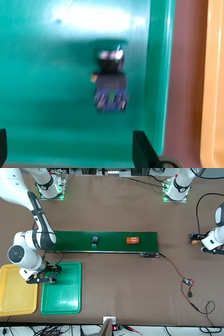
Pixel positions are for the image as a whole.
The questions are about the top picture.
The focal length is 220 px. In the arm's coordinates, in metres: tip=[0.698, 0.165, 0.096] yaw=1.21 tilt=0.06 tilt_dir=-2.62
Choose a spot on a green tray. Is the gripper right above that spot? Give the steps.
Green tray: pixel (18, 34)
Spot straight below the gripper: (80, 100)
Gap right in the picture ~ -0.073 m
Gap up in the picture ~ 0.080 m
Picture right, in the arm's axes = (cos(yaw), sin(yaw)) = (cos(1.21), sin(1.21)) = (0.353, 0.936)
Picture up, in the arm's axes = (-sin(yaw), cos(yaw)) = (-0.936, 0.353)
Move = gap right * picture right + gap up * picture up = -0.073 * (0.353, 0.936) + 0.080 * (-0.936, 0.353) = (-0.101, -0.040) m
New position = tip + move = (0.698, 0.165) + (-0.101, -0.040) = (0.597, 0.125) m
Length of the move = sqrt((-0.101)**2 + (-0.040)**2) = 0.109 m
Lined up (within 0.02 m)? 0.109 >= 0.02, so no
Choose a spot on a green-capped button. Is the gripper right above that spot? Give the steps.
Green-capped button: pixel (110, 81)
Spot straight below the gripper: (80, 100)
Gap right in the picture ~ 0.034 m
Gap up in the picture ~ 0.028 m
Picture right, in the arm's axes = (cos(yaw), sin(yaw)) = (cos(1.21), sin(1.21)) = (0.353, 0.936)
Picture up, in the arm's axes = (-sin(yaw), cos(yaw)) = (-0.936, 0.353)
Move = gap right * picture right + gap up * picture up = 0.034 * (0.353, 0.936) + 0.028 * (-0.936, 0.353) = (-0.014, 0.042) m
New position = tip + move = (0.698, 0.165) + (-0.014, 0.042) = (0.684, 0.207) m
Length of the move = sqrt((-0.014)**2 + 0.042**2) = 0.044 m
Lined up (within 0.02 m)? 0.044 >= 0.02, so no
